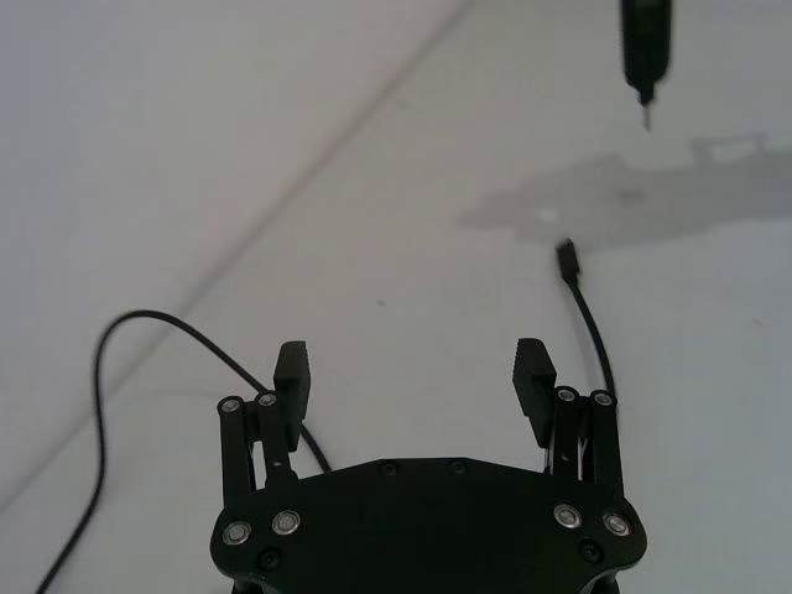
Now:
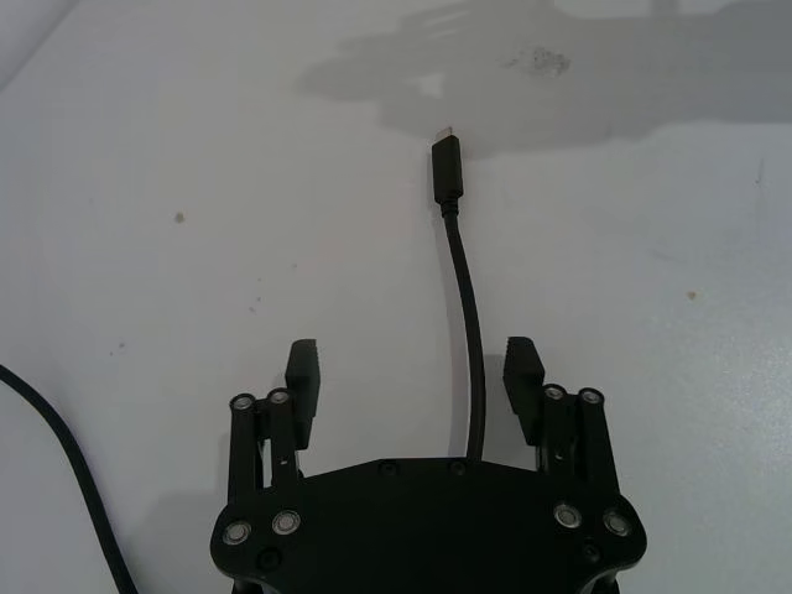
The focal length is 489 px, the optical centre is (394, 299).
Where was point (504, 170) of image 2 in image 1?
[609, 257]
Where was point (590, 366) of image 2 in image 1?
[689, 369]
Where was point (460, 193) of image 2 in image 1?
[578, 271]
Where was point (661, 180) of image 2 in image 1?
[724, 257]
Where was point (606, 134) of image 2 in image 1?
[679, 233]
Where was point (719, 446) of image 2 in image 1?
out of view
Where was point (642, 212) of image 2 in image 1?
[713, 277]
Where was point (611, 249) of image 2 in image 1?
[694, 299]
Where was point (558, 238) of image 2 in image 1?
[654, 294]
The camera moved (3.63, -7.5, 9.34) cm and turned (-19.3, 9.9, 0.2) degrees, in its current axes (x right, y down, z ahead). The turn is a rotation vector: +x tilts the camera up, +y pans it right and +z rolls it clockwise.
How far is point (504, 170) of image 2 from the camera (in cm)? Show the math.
In image 1: (609, 257)
Lens distortion: small
Corrected for the turn = (609, 257) rotated by (19.3, -9.9, -0.2) degrees = (527, 86)
Shift in y = 86 − 170 = -84 px
Pixels from centre = 86 − 299 = -213 px
Depth = (focal length × move down − pixels from centre × move ahead) ÷ shift = (489 × (-7.5) − (-213) × 9.34) ÷ (-84) = (-3667.5 − (-1989.42)) ÷ (-84) = -1678.08 ÷ (-84) = 20.0 cm
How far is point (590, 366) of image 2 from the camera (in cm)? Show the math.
In image 1: (689, 369)
Lens distortion: small
Corrected for the turn = (689, 369) rotated by (19.3, -9.9, -0.2) degrees = (585, 202)
Shift in y = 202 − 366 = -164 px
Pixels from centre = 202 − 299 = -97 px
Depth = (focal length × move down − pixels from centre × move ahead) ÷ shift = (489 × (-7.5) − (-97) × 9.34) ÷ (-164) = (-3667.5 − (-905.98)) ÷ (-164) = -2761.52 ÷ (-164) = 16.8 cm
